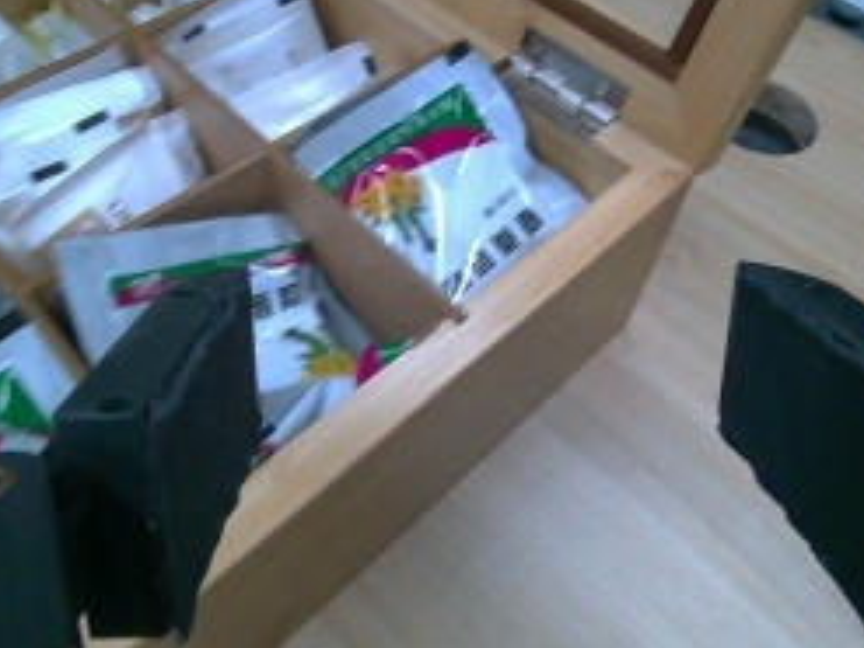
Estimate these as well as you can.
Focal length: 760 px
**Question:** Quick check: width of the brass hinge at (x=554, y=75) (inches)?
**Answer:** 0.7 inches

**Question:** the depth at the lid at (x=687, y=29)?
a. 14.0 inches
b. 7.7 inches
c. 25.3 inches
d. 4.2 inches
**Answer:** b. 7.7 inches

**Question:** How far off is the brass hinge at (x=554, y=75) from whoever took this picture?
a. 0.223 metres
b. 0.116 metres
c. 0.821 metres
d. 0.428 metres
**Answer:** a. 0.223 metres

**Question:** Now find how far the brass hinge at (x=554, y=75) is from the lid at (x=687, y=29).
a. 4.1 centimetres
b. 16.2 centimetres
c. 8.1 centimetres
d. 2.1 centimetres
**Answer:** a. 4.1 centimetres

